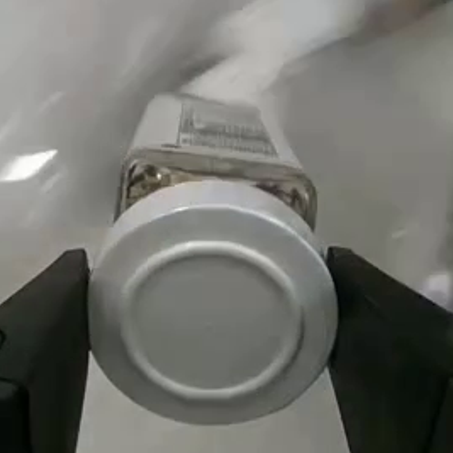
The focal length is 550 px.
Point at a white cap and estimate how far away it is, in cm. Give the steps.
Position in the image: (209, 290)
Endpoints: (212, 180), (212, 423)
Size in pixels = 423 - 180 = 243 px
True size ≈ 4.3 cm
Depth = focal length × true size / size in pixels = 550 × 4.3 / 243 = 9.7 cm
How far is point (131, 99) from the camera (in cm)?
38.3
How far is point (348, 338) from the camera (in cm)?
8.5
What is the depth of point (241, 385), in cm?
9.5
